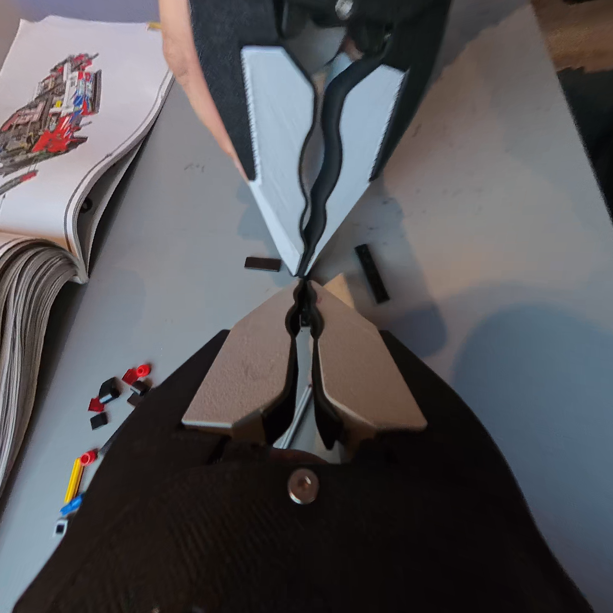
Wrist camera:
1. Next, the distance between the long black plate @ x=371, y=273 and the grey table @ x=497, y=215. Measure in centimetres. Roughly is fine.
9 cm
2. How much farther into the scene does the open instruction book @ x=49, y=132 lie than the long black plate @ x=371, y=273 in centimetres? Roughly is fine.
5 cm
3. what is distance of the small dark tile @ x=262, y=264 to the camera
Measure in centimetres. Roughly is fine.
17 cm
4. Depth of the grey table @ x=497, y=215 from the viewer in centimetres? Roughly is fine.
17 cm
5. The spot at x=547, y=75 to the small dark tile @ x=262, y=264, how far in centimetres? Roughly is fine.
25 cm
6. is the spot at x=547, y=248 further away than 33 cm from cam
(Y/N)
N
7. depth of the spot at x=158, y=44 relative to the spot at x=127, y=286, how much more
Measure in centimetres. Roughly is fine.
6 cm
8. Between the spot at x=138, y=220 and the spot at x=194, y=16, which is further from where the shot was taken?
the spot at x=138, y=220
